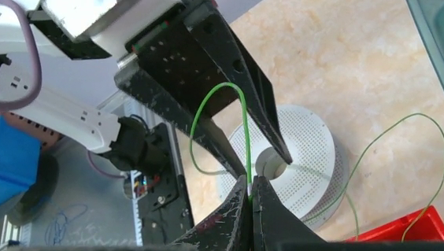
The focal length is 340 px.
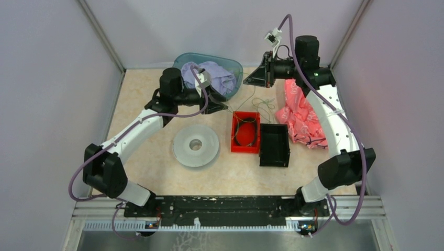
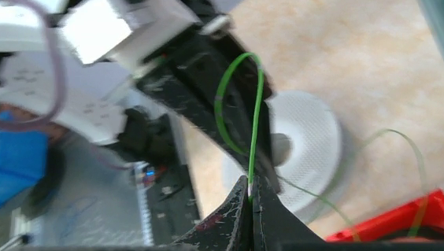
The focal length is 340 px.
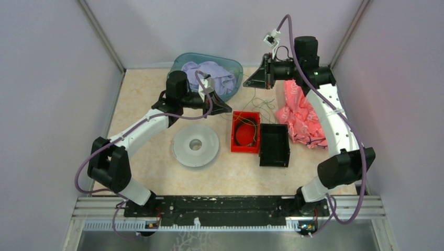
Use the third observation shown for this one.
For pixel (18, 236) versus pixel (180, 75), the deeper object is pixel (18, 236).
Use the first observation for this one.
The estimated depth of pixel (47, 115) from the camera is 54.5cm.
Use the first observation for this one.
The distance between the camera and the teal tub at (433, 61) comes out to 41.1cm.
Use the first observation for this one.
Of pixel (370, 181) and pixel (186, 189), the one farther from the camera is pixel (186, 189).
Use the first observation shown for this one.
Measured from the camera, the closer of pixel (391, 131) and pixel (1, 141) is pixel (391, 131).
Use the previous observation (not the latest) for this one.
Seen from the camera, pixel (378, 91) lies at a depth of 50.7cm.
